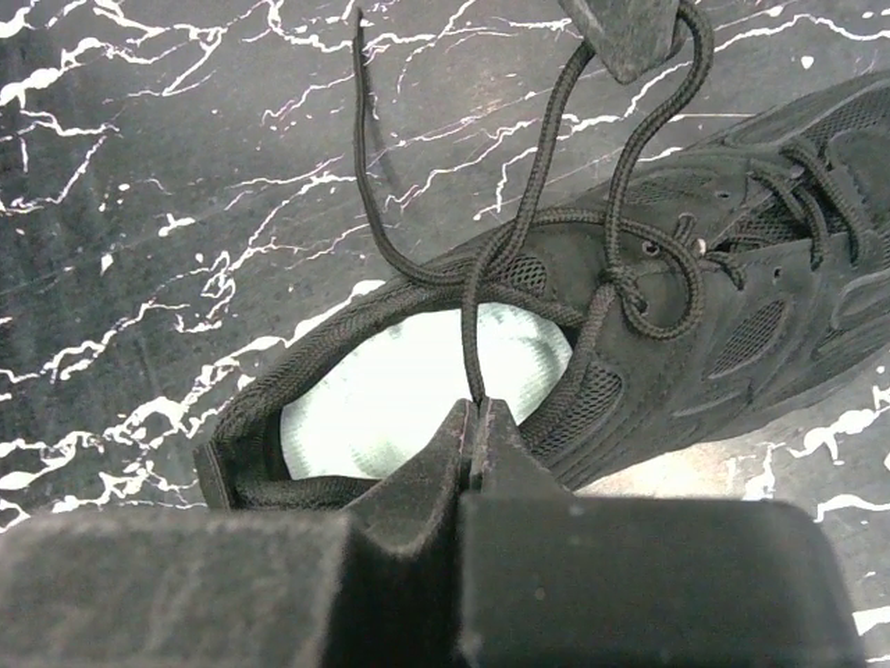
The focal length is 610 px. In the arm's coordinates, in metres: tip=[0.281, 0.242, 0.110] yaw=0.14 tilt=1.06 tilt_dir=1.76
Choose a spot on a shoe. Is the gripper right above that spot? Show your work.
Shoe: at (727, 277)
Going straight down, the gripper lands at: (505, 426)
Offset right in the picture: about 0.064 m
Offset up in the picture: about 0.033 m
Picture right, in the arm's axes = (cos(yaw), sin(yaw)) = (cos(0.14), sin(0.14)) = (0.990, 0.140)
Picture up, in the arm's axes = (-sin(yaw), cos(yaw)) = (-0.140, 0.990)
Move = offset right * picture right + offset up * picture up = 0.064 * (0.990, 0.140) + 0.033 * (-0.140, 0.990) = (0.059, 0.042) m
New position = tip + move = (0.281, 0.242) + (0.059, 0.042) = (0.340, 0.284) m
Length of the move = sqrt(0.059^2 + 0.042^2) = 0.072 m
Lined up (within 0.02 m)? 0.072 >= 0.02, so no
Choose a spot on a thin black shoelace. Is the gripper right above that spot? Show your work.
Thin black shoelace: at (694, 258)
Going straight down, the gripper lands at: (505, 426)
Offset right in the picture: about 0.054 m
Offset up in the picture: about 0.036 m
Picture right, in the arm's axes = (cos(yaw), sin(yaw)) = (cos(0.14), sin(0.14)) = (0.990, 0.140)
Picture up, in the arm's axes = (-sin(yaw), cos(yaw)) = (-0.140, 0.990)
Move = offset right * picture right + offset up * picture up = 0.054 * (0.990, 0.140) + 0.036 * (-0.140, 0.990) = (0.048, 0.043) m
New position = tip + move = (0.281, 0.242) + (0.048, 0.043) = (0.329, 0.285) m
Length of the move = sqrt(0.048^2 + 0.043^2) = 0.064 m
Lined up (within 0.02 m)? 0.064 >= 0.02, so no
